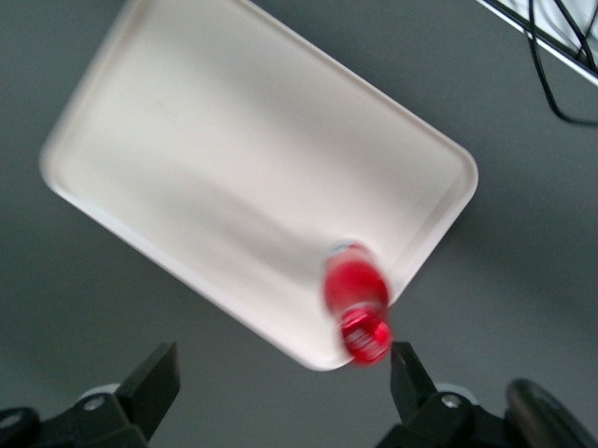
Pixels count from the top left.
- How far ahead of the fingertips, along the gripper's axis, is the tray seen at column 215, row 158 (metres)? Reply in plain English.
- In the pointing direction, the distance still to close between the jaws and the tray seen at column 215, row 158 is 0.232 m.
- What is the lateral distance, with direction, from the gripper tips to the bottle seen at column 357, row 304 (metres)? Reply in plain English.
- Lining my fingers up with the bottle seen at column 357, row 304 takes a sideways move of 0.044 m right.
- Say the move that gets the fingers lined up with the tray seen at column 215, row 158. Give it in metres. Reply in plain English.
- You point straight at the tray seen at column 215, row 158 after moving 0.083 m left and 0.093 m up.
